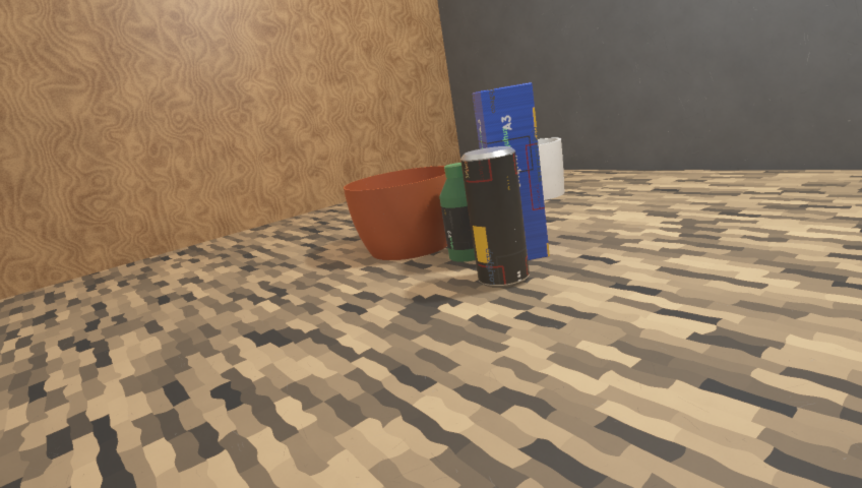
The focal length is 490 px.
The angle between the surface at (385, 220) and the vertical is 7°.
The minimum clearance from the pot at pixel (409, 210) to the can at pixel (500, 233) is 10.6 cm.
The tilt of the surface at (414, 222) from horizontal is 81°.
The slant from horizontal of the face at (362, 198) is 89°.
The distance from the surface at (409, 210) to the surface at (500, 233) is 16.3 cm.
